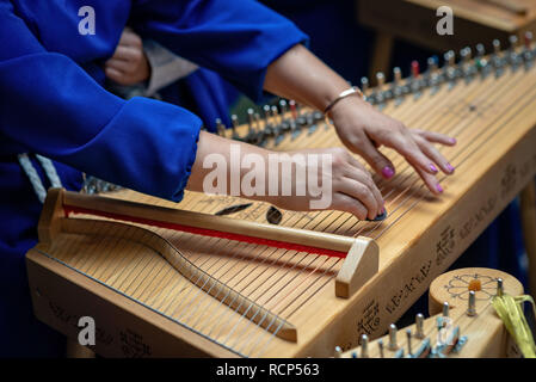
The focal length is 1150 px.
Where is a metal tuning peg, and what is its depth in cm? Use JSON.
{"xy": [380, 90], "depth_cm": 161.9}
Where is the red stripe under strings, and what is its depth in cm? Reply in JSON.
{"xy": [204, 230], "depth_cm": 126.3}
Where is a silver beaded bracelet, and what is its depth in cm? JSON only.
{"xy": [344, 96], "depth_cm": 143.9}
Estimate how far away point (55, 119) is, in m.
1.242
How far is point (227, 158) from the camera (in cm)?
124.8
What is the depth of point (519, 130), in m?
1.464
